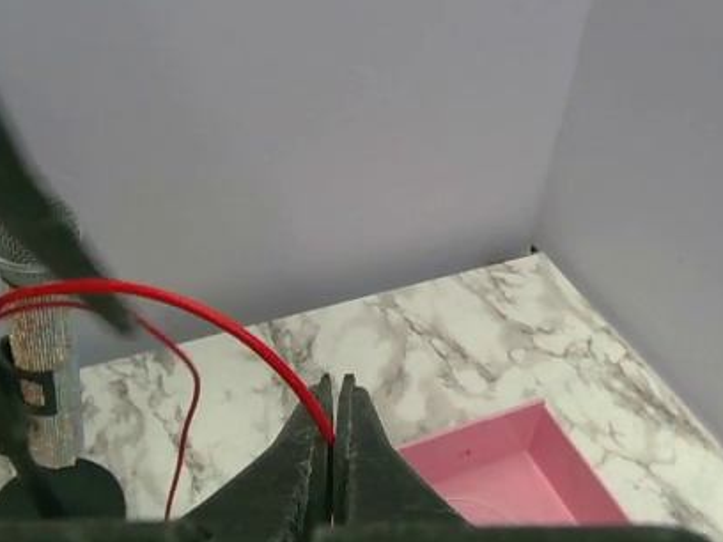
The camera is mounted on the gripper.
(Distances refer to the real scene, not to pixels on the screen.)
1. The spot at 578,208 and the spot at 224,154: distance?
414 mm
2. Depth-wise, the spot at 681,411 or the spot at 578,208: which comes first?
the spot at 681,411
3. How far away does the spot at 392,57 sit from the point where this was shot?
674 mm
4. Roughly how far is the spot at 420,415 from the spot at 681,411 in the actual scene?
269 mm
